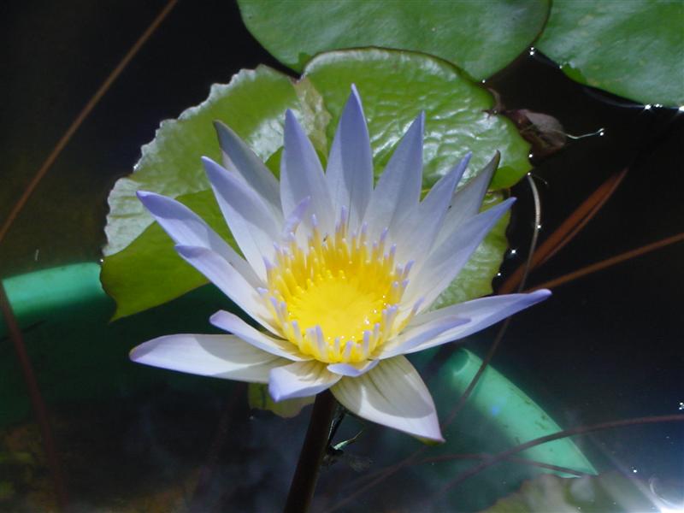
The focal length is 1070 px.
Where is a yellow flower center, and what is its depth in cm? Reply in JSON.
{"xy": [337, 294], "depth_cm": 34.1}
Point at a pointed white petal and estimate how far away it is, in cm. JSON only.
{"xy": [208, 356], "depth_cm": 30.9}
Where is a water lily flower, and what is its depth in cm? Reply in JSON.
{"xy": [333, 271], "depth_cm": 34.5}
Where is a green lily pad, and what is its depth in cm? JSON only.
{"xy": [262, 132], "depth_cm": 40.9}
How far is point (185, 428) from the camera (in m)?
0.394
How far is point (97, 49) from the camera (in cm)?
51.5
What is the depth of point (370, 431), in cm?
39.2
